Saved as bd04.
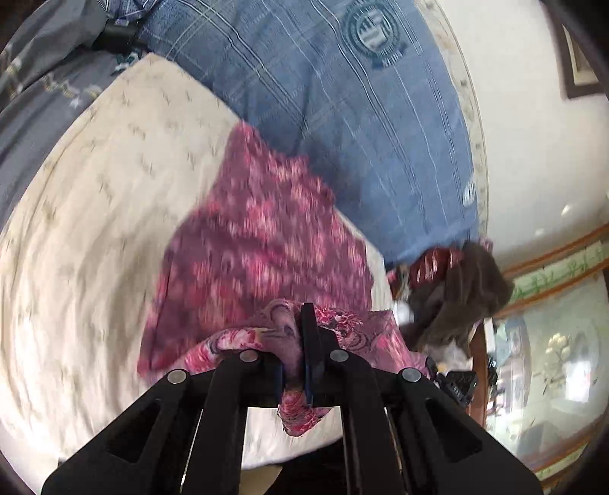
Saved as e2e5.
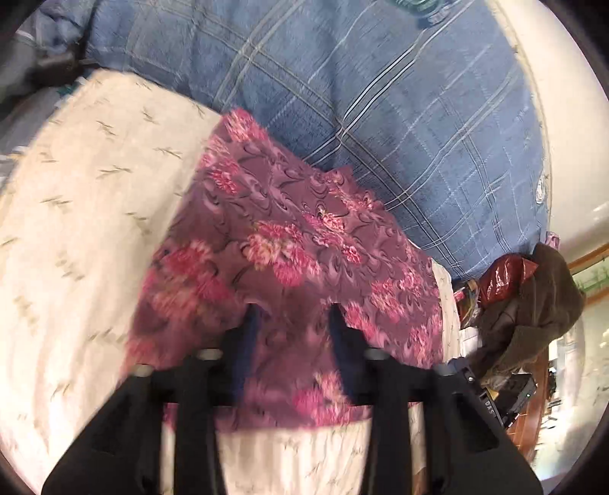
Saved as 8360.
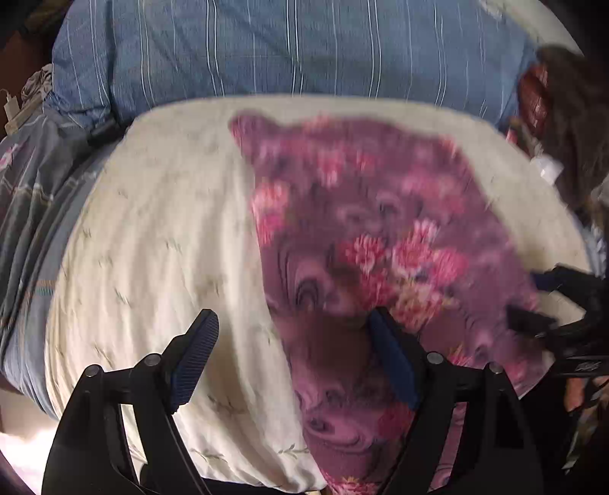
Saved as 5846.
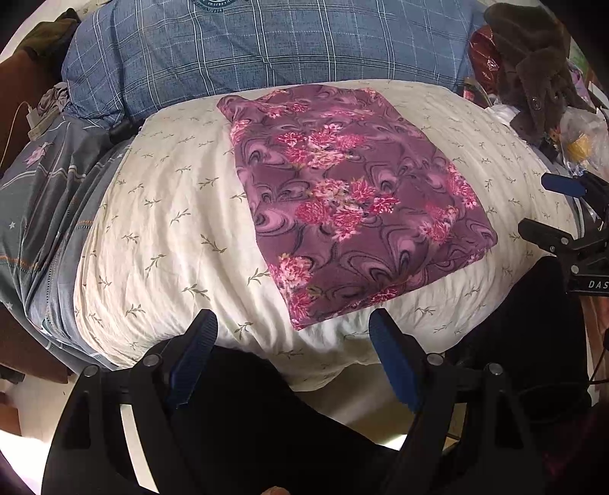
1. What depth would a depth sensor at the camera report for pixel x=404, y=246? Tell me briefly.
Somewhere near 14.7 cm.
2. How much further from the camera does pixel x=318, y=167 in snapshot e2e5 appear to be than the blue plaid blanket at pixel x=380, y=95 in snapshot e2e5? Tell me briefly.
7.5 cm more distance.
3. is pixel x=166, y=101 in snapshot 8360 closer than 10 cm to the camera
no
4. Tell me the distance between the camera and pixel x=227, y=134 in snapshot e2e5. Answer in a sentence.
Pixel x=227, y=134 in snapshot e2e5 sits about 21.2 cm away.
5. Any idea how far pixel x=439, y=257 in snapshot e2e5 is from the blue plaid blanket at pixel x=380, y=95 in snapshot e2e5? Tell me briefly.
Around 39.5 cm.
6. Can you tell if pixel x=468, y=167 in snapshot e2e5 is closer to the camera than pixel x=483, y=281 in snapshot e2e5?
yes
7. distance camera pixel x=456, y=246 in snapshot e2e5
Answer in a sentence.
I'd estimate 45.2 cm.
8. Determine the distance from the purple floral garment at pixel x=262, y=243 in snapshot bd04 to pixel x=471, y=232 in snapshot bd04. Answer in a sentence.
They're about 94.6 cm apart.
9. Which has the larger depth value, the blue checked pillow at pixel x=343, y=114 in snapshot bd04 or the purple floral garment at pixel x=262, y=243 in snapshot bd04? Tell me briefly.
The blue checked pillow.
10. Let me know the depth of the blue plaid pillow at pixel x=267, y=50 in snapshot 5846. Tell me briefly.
Depth: 39.8 cm.
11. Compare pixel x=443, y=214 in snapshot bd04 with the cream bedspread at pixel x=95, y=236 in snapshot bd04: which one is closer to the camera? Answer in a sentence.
Pretty sure it's the cream bedspread at pixel x=95, y=236 in snapshot bd04.
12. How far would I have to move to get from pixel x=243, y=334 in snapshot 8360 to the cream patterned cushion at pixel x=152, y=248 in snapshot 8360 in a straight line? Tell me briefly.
~9.3 cm
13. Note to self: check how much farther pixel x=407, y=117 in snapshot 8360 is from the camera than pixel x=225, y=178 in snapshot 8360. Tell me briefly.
Looks like 12.4 cm.
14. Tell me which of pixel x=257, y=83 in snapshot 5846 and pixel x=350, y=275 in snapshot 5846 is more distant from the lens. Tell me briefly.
Farther: pixel x=257, y=83 in snapshot 5846
